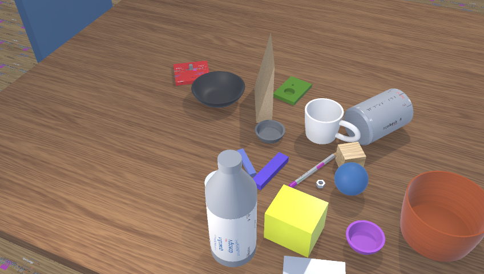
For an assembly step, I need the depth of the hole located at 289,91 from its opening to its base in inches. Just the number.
0.3
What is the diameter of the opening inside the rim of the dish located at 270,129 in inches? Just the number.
2.0
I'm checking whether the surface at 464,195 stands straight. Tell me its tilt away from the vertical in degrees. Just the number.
5
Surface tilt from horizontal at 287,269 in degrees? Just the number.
0
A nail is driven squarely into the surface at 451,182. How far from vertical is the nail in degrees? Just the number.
87
